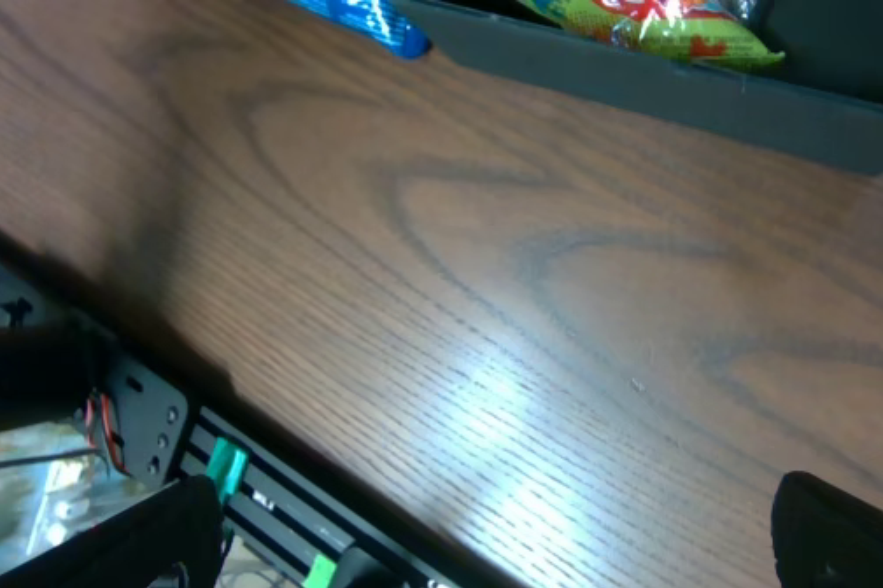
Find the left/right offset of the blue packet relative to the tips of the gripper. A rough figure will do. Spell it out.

Five centimetres left

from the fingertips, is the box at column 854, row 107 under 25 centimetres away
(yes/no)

Yes

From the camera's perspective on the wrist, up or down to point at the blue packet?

Up

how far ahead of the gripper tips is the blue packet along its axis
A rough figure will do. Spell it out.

Twenty-five centimetres

